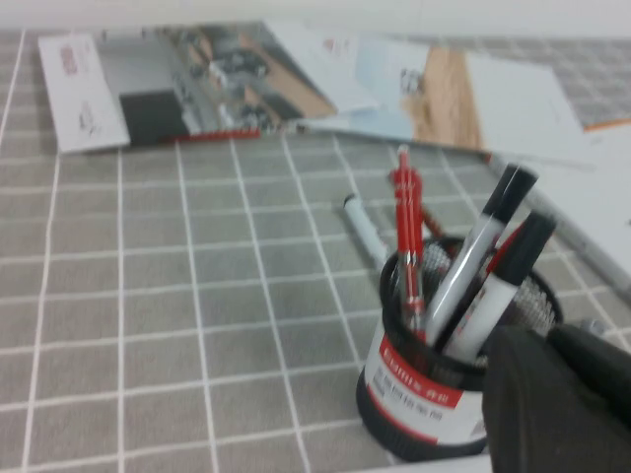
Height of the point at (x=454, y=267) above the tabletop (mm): 94
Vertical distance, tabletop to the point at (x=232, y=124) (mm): 22
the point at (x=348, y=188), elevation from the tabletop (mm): 0
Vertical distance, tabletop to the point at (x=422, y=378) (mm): 76
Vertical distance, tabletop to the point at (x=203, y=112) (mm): 20
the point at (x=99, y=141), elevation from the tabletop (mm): 20
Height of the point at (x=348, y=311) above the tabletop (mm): 0
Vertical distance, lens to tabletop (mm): 313
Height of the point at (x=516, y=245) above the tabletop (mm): 120
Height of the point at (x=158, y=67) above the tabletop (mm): 15
